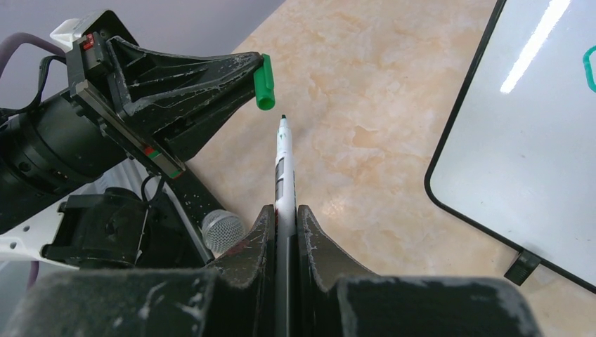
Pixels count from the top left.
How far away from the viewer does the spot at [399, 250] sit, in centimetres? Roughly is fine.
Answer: Close to 31 cm.
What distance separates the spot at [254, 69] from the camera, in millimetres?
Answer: Somewhere near 187 mm.
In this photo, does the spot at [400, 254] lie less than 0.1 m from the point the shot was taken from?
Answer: No
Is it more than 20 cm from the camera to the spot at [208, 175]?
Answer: Yes
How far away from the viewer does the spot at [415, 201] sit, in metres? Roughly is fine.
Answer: 0.32 m or so.
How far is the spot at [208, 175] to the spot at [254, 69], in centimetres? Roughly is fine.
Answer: Best guess: 30 cm.
